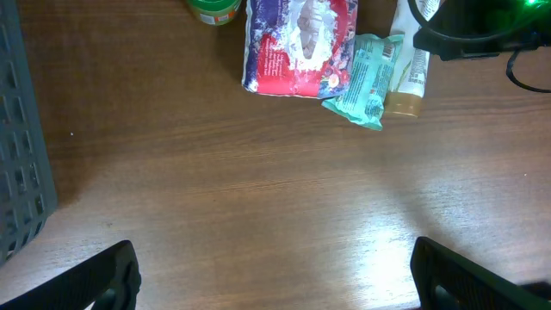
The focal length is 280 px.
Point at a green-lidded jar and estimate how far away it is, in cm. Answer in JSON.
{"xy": [215, 12], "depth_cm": 29.5}
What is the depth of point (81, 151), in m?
0.360
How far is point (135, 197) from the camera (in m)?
0.379
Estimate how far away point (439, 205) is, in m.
0.442
